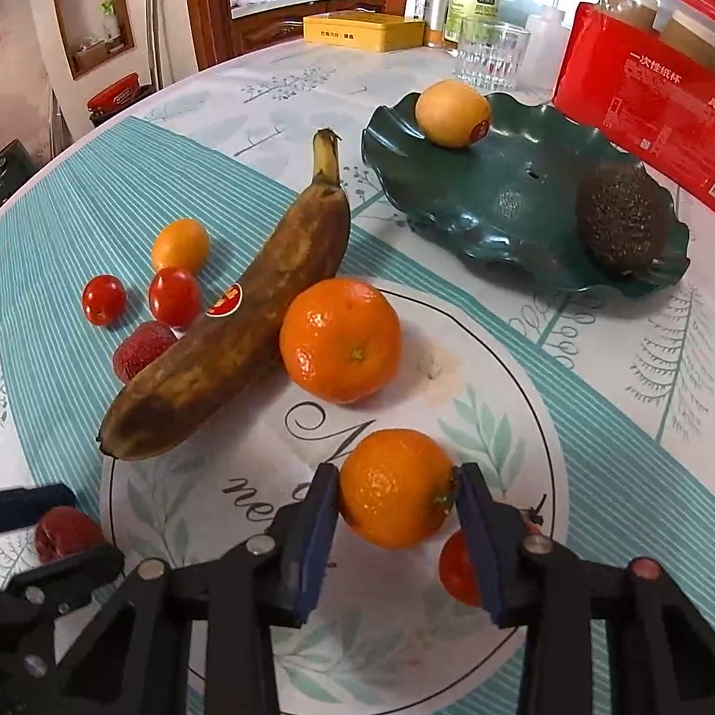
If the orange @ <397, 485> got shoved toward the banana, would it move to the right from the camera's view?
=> no
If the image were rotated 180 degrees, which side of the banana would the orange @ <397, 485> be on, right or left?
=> left
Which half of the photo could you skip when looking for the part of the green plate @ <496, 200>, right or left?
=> left
